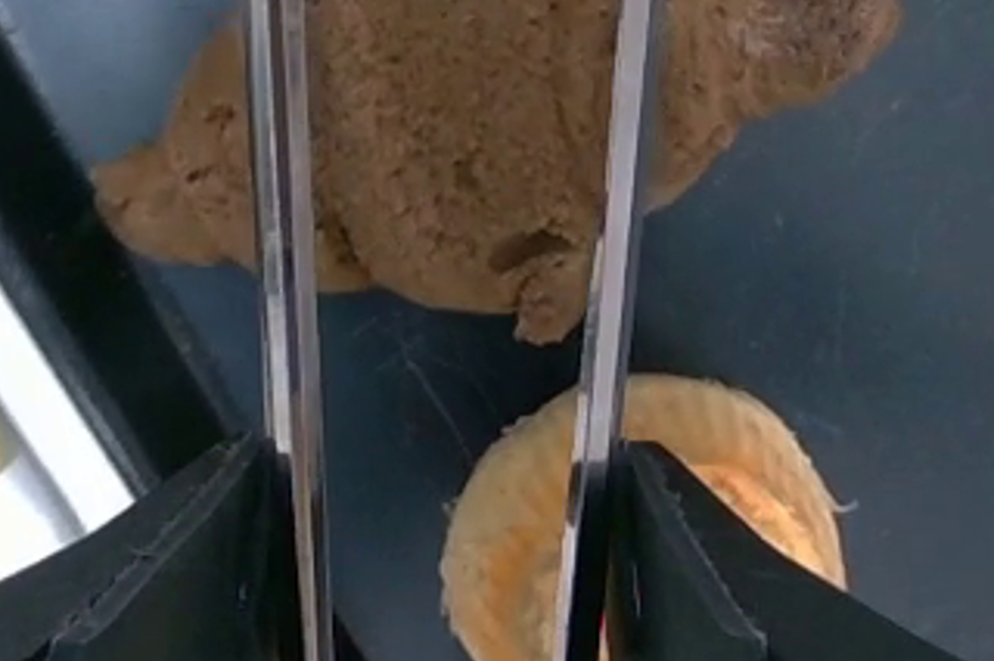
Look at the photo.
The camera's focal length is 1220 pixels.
The direction the wider slice at (737, 445) must move sideways to be horizontally centred in the image is left.
Left/right direction to push the dark brown pastry at (498, 85) to the wider slice at (737, 445): right.
Along the image's vertical axis, the dark brown pastry at (498, 85) is displaced from the wider slice at (737, 445) in this direction: up.
